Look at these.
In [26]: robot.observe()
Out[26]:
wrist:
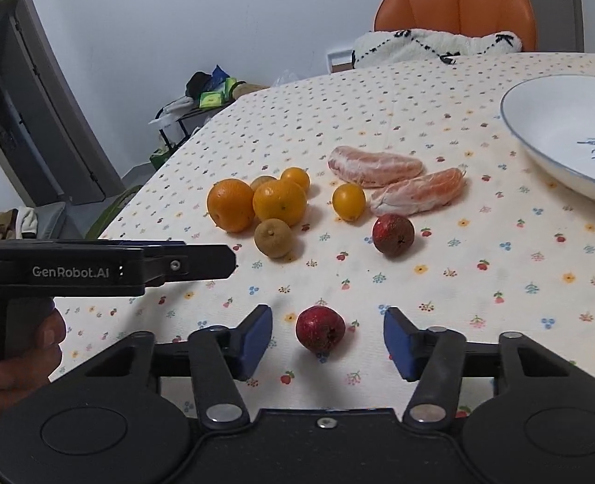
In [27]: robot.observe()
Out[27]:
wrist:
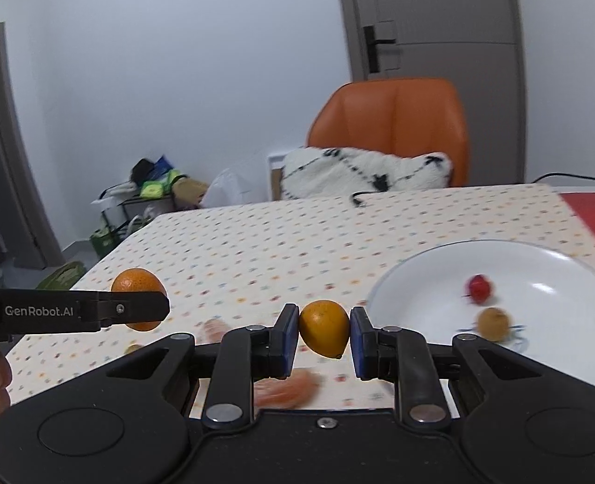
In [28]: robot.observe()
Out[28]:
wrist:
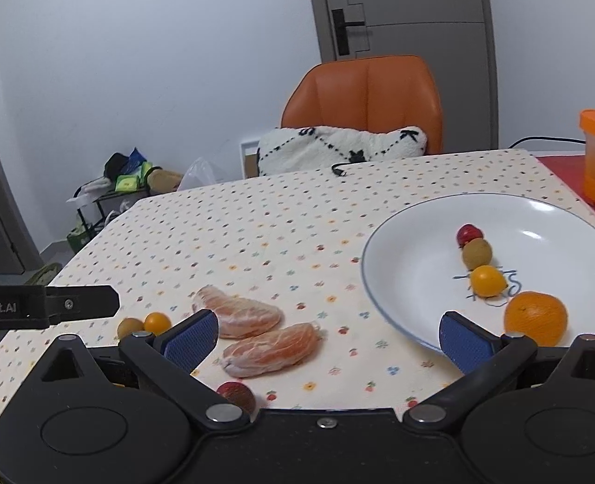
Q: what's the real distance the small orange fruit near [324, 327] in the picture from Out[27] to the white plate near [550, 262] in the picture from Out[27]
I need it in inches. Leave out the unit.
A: 9.6
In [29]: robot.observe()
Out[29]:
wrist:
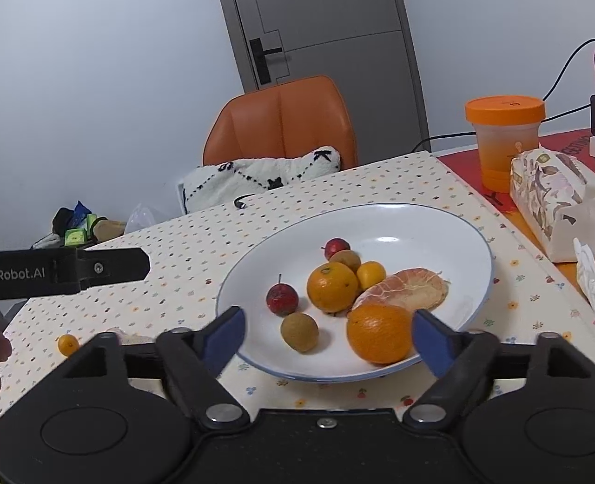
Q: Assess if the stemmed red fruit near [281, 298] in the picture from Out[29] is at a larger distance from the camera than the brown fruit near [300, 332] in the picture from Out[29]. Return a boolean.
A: True
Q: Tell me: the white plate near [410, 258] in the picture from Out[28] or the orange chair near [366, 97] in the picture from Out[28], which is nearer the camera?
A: white plate
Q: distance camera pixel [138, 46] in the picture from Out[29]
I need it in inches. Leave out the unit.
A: 56.9
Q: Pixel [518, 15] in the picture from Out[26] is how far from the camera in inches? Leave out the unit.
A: 22.6
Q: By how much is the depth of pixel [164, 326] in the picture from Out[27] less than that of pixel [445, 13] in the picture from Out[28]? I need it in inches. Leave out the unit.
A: 37.8
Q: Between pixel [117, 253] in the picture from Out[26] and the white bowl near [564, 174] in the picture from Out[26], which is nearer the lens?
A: pixel [117, 253] in the picture from Out[26]
